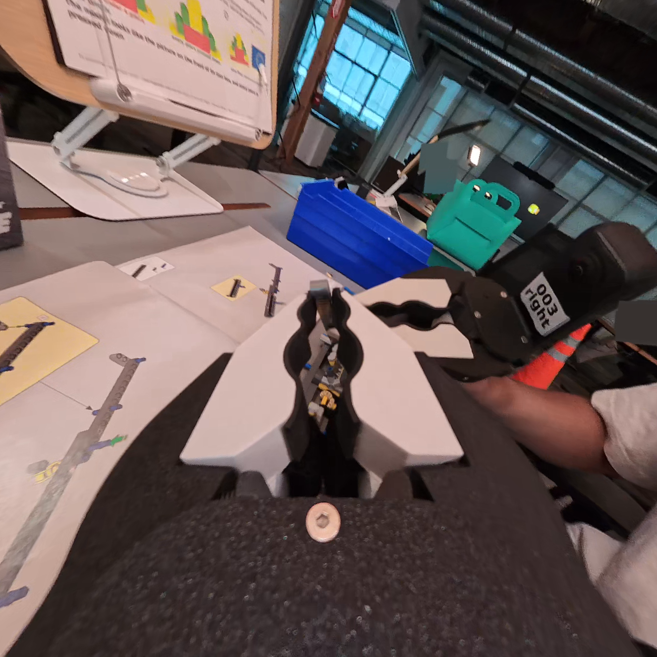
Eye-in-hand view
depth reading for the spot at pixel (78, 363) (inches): 7.4
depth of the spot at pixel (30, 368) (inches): 6.9
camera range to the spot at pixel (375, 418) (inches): 2.9
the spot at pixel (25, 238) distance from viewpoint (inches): 9.9
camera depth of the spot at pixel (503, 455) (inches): 2.6
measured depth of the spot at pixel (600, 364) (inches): 144.6
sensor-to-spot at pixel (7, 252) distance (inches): 9.2
